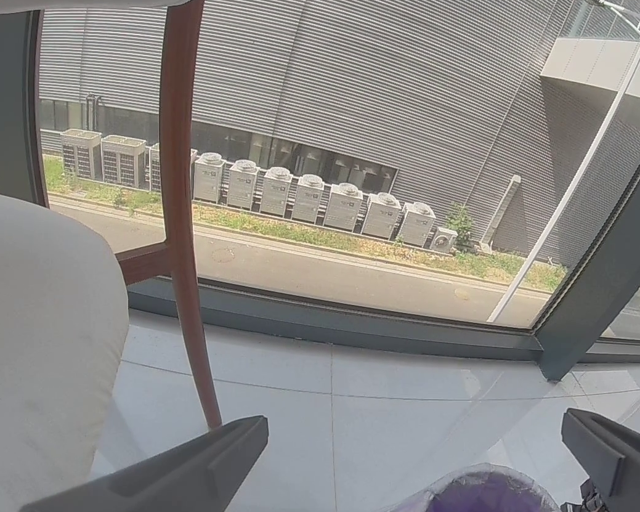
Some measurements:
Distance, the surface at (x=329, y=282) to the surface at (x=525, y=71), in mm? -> 621 mm
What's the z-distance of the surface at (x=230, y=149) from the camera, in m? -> 0.611 m
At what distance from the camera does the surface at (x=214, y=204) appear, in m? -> 0.678 m
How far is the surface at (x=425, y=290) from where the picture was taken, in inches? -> 30.3 in
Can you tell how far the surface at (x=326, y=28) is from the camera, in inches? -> 18.9 in
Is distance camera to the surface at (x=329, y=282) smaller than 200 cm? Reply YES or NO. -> YES
